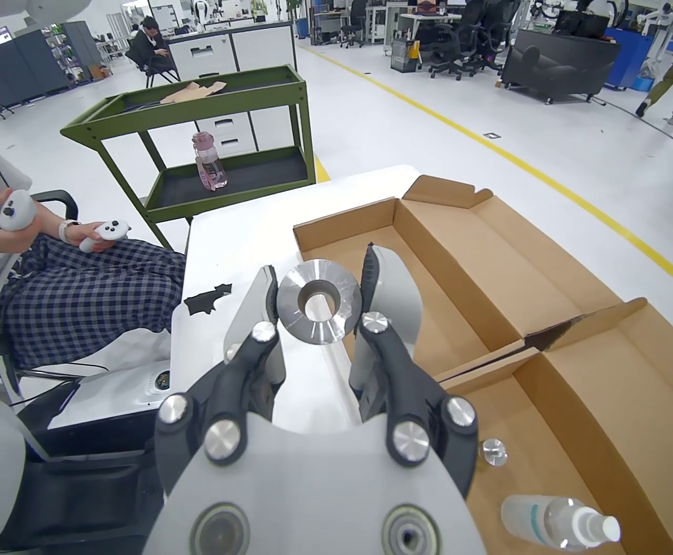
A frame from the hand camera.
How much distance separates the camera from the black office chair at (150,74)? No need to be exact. 327 cm
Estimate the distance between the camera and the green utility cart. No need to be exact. 103 cm
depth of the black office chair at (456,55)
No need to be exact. 292 cm
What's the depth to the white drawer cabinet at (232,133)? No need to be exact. 178 cm
